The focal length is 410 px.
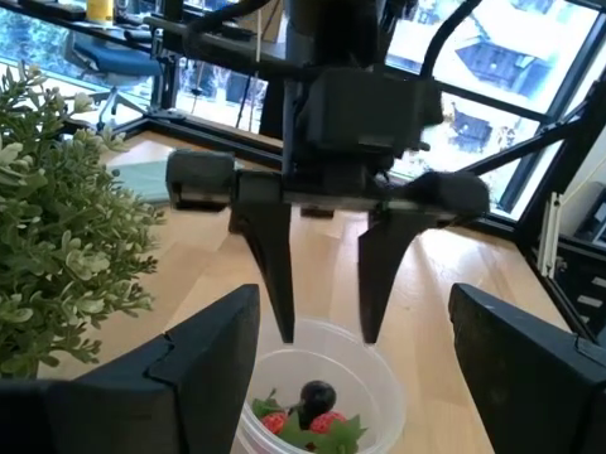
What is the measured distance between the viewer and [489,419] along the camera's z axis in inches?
3.29

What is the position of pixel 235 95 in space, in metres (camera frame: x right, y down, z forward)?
(-0.464, -0.909, 2.844)

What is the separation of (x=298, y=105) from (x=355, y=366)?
0.585 feet

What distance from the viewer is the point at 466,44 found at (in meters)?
3.066

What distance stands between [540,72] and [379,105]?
3658 millimetres

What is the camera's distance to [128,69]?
9.199ft

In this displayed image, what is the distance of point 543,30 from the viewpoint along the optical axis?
3006mm

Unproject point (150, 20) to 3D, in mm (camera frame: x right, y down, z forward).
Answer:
(-387, -526, 1055)

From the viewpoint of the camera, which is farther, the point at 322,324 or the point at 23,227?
the point at 322,324

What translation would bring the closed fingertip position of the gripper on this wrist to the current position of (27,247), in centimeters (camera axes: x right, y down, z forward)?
(-12.3, -1.2, 5.5)

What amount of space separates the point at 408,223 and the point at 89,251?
162 mm

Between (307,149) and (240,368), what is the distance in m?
0.162

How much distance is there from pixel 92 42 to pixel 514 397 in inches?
128.52

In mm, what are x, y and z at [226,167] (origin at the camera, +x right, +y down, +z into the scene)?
(-40, -31, 217)

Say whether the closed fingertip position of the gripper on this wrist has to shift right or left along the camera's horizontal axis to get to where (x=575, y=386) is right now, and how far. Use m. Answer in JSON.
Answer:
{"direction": "right", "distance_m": 0.026}

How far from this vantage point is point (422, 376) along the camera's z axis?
1.270ft

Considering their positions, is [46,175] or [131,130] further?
[131,130]

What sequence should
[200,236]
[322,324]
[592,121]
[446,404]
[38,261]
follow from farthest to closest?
[592,121], [200,236], [446,404], [322,324], [38,261]

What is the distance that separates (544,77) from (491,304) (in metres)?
3.772

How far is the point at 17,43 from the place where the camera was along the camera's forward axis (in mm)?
2864

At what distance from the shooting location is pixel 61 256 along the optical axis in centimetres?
17.1

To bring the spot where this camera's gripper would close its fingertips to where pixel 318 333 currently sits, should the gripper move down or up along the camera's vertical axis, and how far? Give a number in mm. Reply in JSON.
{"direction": "down", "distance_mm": 55}

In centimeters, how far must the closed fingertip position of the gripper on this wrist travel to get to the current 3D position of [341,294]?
36.7

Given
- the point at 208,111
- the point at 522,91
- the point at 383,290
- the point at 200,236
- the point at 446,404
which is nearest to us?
the point at 383,290

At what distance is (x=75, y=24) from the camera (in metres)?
1.836

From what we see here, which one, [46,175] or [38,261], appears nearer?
[38,261]

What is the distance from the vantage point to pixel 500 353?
0.258 ft
